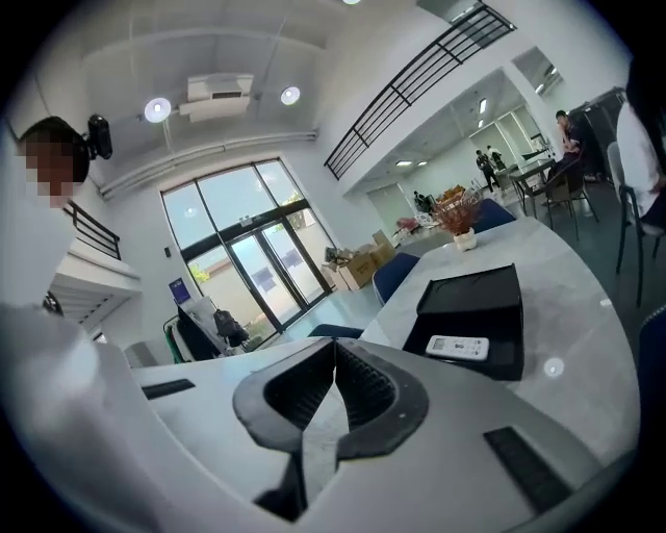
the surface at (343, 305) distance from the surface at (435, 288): 257 centimetres
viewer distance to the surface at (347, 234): 419 centimetres
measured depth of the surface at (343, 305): 285 centimetres
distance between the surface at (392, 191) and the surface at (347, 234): 288 centimetres
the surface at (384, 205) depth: 498 centimetres
